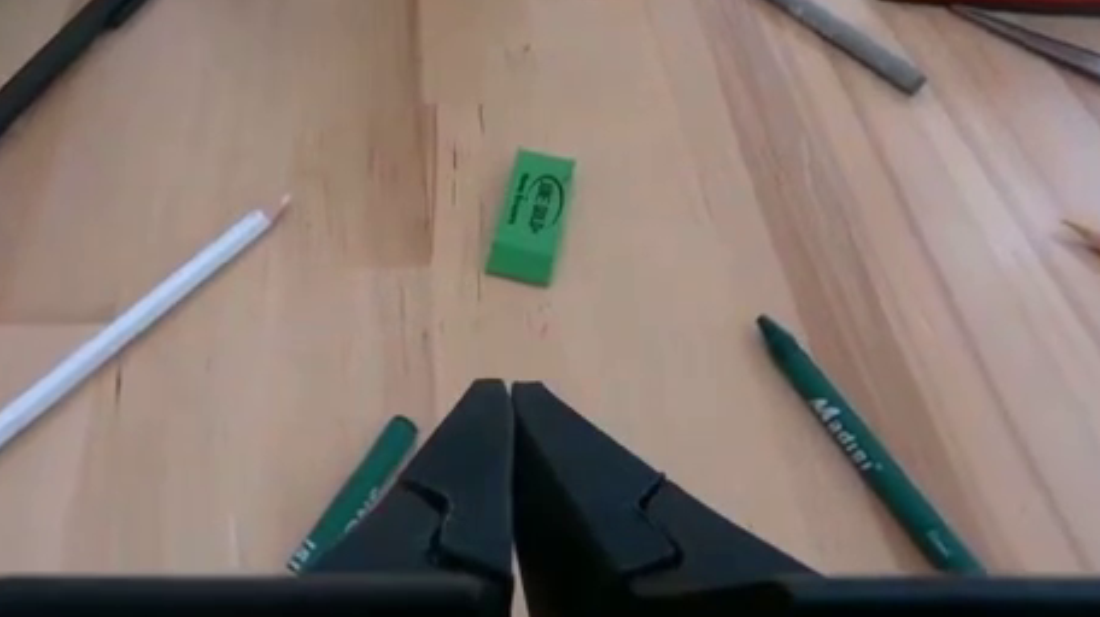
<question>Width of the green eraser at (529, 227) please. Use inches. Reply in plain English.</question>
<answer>roughly 0.8 inches</answer>
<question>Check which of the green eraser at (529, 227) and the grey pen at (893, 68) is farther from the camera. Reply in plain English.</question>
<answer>The grey pen, it's more distant.</answer>
